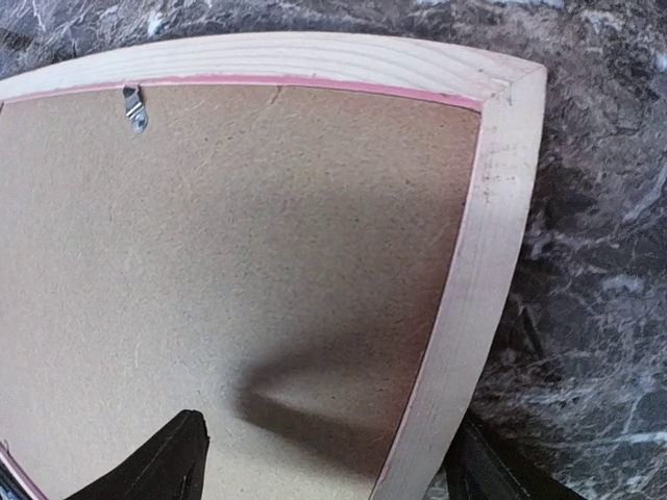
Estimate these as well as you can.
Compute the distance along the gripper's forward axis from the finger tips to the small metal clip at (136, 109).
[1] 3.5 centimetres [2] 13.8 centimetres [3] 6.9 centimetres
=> [3] 6.9 centimetres
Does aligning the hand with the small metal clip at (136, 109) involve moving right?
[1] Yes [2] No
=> [2] No
